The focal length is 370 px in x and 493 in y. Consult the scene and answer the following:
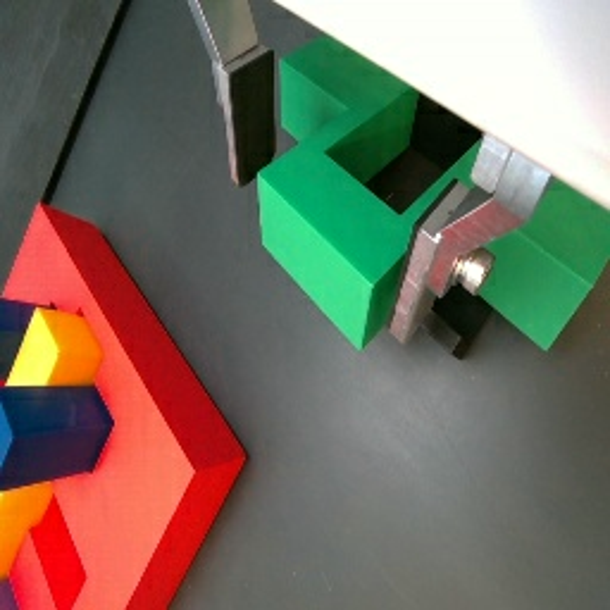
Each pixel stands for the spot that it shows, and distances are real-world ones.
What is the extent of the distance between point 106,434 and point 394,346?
0.18 metres

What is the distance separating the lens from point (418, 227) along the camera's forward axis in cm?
11.2

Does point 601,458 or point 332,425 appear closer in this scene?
point 601,458

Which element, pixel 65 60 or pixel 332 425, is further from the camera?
pixel 65 60

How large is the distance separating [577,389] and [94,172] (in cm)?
40.3

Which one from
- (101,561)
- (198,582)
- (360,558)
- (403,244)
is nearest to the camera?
(403,244)

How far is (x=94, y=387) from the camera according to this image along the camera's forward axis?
0.808 ft

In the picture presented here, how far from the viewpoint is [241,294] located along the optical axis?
0.27 meters

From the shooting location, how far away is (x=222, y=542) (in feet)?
0.82

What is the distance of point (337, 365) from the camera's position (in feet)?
0.74

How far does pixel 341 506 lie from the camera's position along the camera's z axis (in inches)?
8.51

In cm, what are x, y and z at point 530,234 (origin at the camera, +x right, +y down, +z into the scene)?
(8.5, -2.0, 13.5)

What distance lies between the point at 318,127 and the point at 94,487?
216 mm

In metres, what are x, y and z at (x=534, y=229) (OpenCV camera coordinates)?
(0.088, -0.022, 0.137)

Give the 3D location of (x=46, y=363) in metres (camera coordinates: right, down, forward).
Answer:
(-0.155, 0.026, 0.228)

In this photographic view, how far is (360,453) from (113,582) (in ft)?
0.52

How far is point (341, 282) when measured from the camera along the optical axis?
136mm

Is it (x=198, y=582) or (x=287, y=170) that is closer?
(x=287, y=170)

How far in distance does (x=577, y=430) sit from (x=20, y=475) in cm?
28.2

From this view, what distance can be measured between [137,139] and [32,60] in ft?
0.42

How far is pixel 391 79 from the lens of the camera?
18.7cm

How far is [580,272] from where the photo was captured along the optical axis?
0.415ft

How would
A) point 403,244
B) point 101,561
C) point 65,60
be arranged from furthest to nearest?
point 65,60 > point 101,561 > point 403,244
